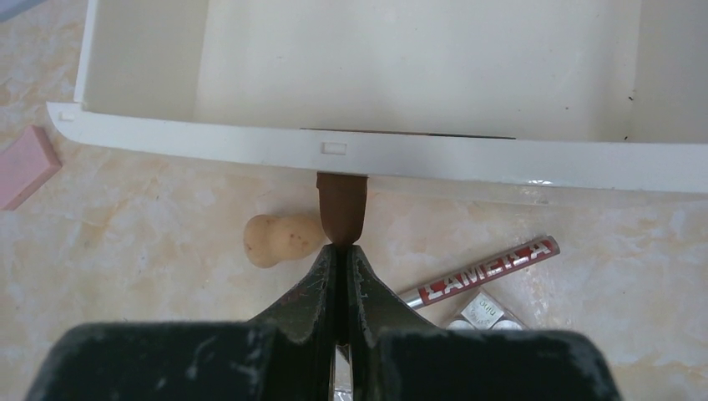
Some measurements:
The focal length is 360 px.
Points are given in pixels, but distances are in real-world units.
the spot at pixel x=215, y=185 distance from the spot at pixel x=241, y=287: 9 centimetres
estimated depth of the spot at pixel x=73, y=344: 3 centimetres
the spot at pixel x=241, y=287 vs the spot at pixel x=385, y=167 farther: The spot at pixel x=241, y=287
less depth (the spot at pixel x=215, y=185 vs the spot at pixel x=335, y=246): The spot at pixel x=335, y=246
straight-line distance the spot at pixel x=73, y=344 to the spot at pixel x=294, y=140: 10 centimetres
